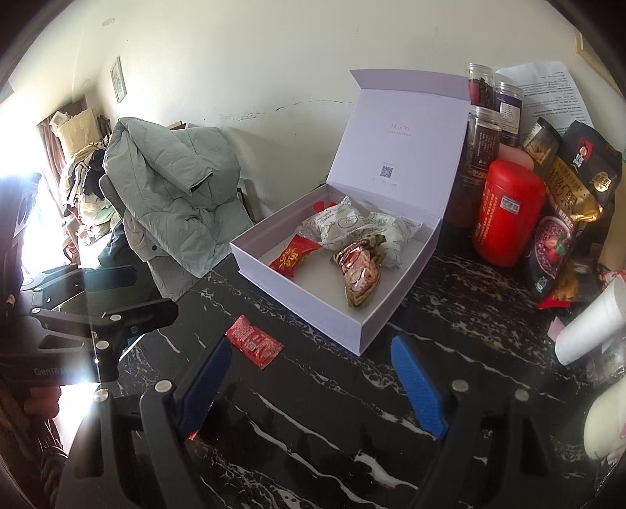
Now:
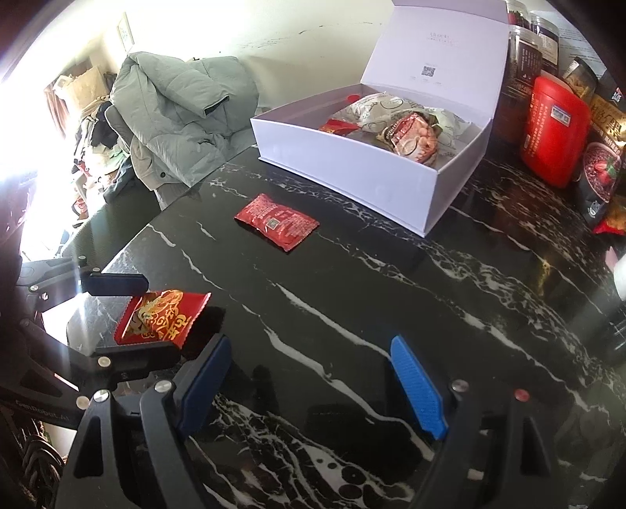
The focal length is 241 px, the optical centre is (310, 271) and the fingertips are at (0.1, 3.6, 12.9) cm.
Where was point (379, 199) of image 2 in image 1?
[327, 327]
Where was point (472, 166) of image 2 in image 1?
[415, 276]
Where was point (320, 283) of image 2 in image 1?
[284, 393]
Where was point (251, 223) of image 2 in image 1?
[236, 344]
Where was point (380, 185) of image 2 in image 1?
[326, 321]
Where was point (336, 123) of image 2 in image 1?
[301, 240]
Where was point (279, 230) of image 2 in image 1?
[256, 352]
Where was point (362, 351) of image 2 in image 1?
[310, 437]
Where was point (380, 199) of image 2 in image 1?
[328, 328]
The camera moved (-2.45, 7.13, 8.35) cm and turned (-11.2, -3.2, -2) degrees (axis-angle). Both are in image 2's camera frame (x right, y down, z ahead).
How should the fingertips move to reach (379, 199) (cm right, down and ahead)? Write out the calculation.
Same point in image 1: (327, 327)
Lens distortion: too large to triangulate
Depth: about 18.7 cm
Right of the camera: about 5.6 cm
Down from the camera: about -5.9 cm
Offset = (right, down, depth) - fingertips = (5.6, -5.9, 18.7) - (0.1, 3.6, 12.9) = (5.5, -9.5, 5.8) cm
Between the fingers? no
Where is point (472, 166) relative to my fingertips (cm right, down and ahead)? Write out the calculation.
Same point in image 1: (415, 276)
Lens distortion: too large to triangulate
Depth: about 20.5 cm
Right of the camera: about 18.0 cm
Down from the camera: about -11.6 cm
Offset = (right, down, depth) - fingertips = (18.0, -11.6, 20.5) - (0.1, 3.6, 12.9) = (17.9, -15.2, 7.6) cm
Between the fingers? no
